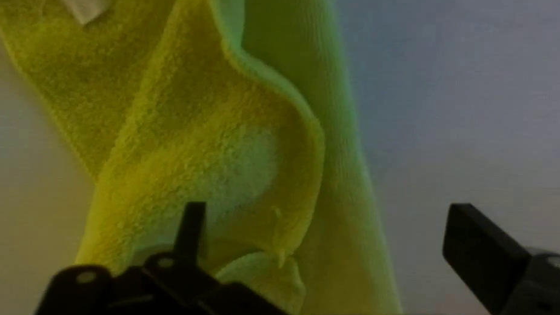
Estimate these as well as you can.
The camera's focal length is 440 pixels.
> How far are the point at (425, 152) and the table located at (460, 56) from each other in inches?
2.1 inches
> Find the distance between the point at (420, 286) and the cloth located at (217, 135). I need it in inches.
6.9 inches
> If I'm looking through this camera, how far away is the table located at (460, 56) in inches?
9.1 inches
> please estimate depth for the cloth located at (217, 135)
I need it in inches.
7.9 inches
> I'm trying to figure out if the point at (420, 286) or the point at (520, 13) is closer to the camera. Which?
the point at (520, 13)
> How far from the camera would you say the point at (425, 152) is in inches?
9.9 inches
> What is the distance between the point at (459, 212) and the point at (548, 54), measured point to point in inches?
5.2 inches
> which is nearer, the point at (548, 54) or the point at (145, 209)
the point at (145, 209)
